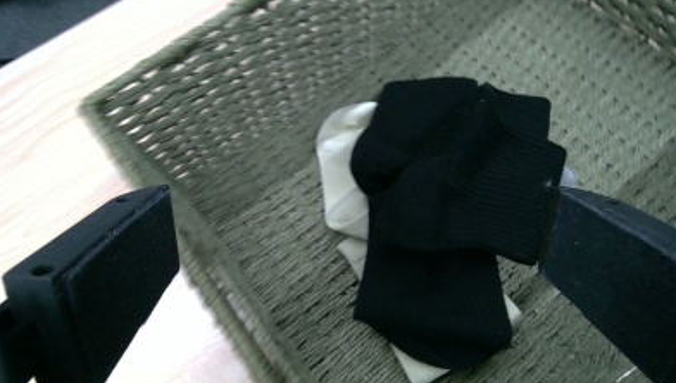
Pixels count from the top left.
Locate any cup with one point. No cup in view, so I can't say.
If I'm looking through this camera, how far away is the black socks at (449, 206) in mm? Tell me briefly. Roughly 204 millimeters.
